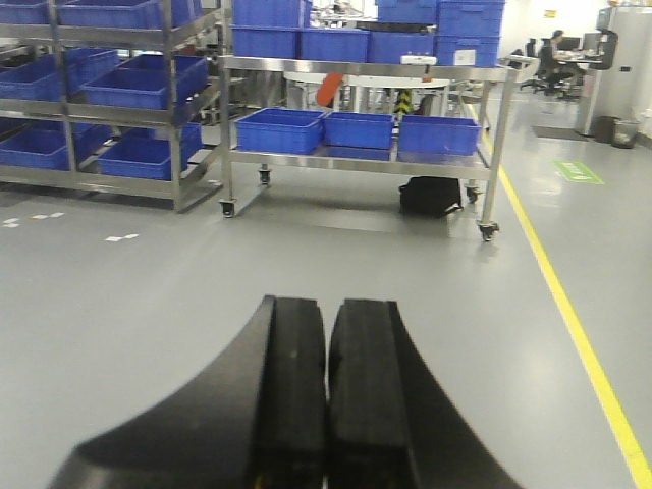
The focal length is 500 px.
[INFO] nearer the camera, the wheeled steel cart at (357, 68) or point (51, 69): the wheeled steel cart at (357, 68)
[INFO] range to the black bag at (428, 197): 2.90 m
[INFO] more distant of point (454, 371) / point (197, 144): point (197, 144)
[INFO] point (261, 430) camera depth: 0.07 m
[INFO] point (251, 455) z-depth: 0.06 m
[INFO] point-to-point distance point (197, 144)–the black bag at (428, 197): 1.47 m
